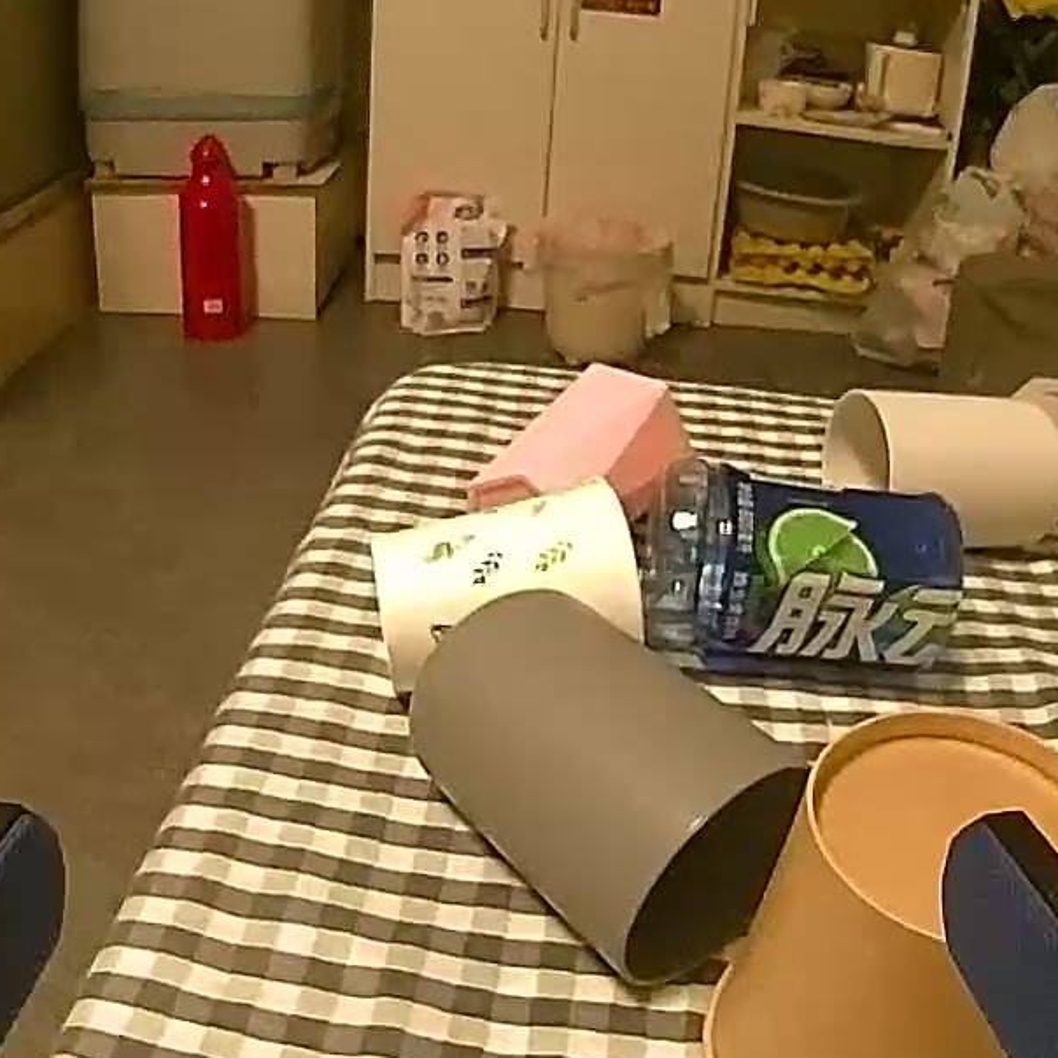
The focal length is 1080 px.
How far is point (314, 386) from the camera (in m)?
1.836
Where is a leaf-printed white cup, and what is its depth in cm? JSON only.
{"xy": [507, 575], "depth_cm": 33.8}
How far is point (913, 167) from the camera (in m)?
2.156
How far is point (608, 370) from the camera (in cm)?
47.2
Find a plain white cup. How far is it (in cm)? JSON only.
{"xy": [952, 461], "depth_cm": 43.2}
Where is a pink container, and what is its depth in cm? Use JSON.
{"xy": [582, 433], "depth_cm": 43.3}
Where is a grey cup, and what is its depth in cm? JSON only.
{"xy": [591, 766], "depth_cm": 25.3}
